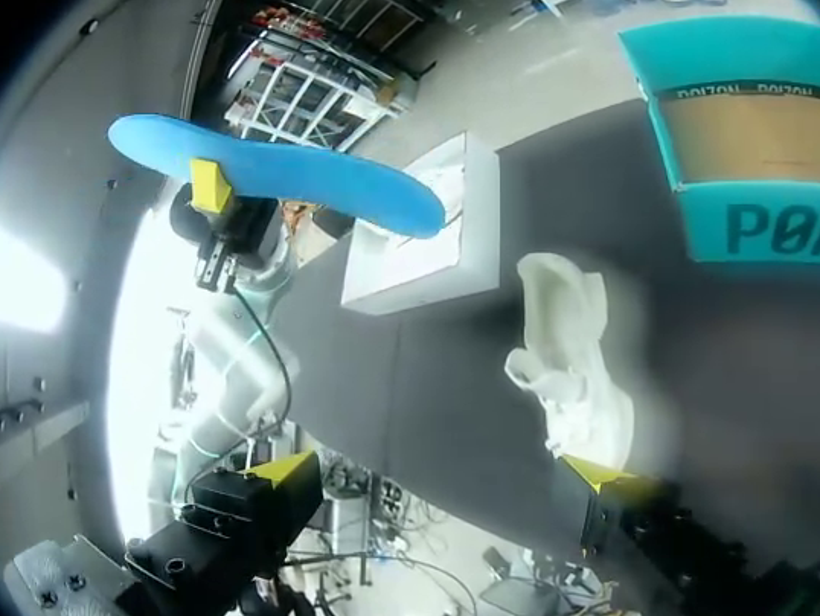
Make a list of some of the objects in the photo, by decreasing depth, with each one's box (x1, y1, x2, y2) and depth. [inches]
1. white metal rack: [227, 61, 404, 152], 118.0 in
2. white box: [341, 134, 500, 314], 30.7 in
3. white shoe: [504, 253, 634, 470], 11.7 in

